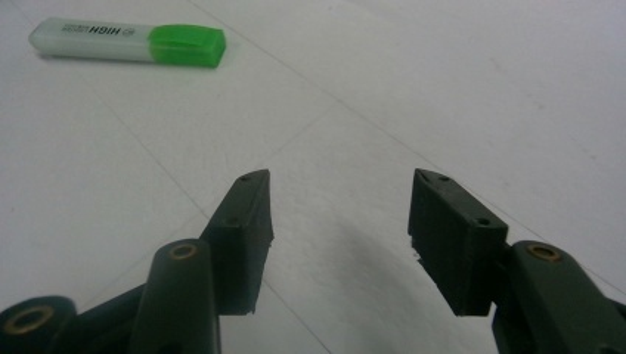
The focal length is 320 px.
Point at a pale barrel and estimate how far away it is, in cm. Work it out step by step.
Pixel: (92, 37)
Endpoints: (90, 56), (92, 22)
Apparent size = √((92 − 90)² + (56 − 22)²) = 34 px
True size ≈ 2.1 cm
Depth = focal length × true size ÷ apparent size = 320 × 2.1 ÷ 34 = 19.8 cm
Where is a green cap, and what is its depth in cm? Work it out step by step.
Pixel: (185, 44)
Endpoints: (149, 46), (225, 46)
Apparent size = 225 − 149 = 76 px
True size ≈ 4.3 cm
Depth = focal length × true size ÷ apparent size = 320 × 4.3 ÷ 76 = 18.1 cm
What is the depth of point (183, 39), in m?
0.187
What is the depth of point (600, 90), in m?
0.176
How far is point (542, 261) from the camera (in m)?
0.062
